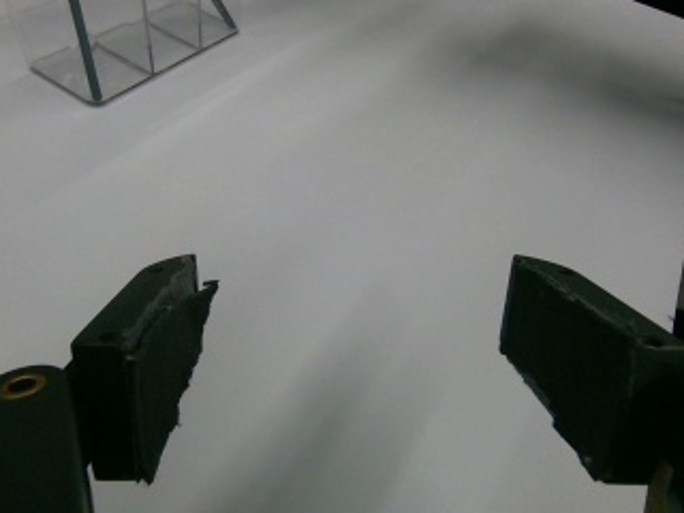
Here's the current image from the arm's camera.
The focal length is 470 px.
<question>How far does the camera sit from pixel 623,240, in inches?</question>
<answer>10.4 in.</answer>
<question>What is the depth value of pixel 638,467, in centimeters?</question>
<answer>7.5 cm.</answer>
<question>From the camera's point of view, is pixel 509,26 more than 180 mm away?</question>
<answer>Yes.</answer>
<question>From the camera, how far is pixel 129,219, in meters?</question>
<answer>0.207 m.</answer>
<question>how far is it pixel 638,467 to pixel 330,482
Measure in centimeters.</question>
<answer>10.6 cm.</answer>
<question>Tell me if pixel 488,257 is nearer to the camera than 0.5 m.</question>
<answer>Yes.</answer>
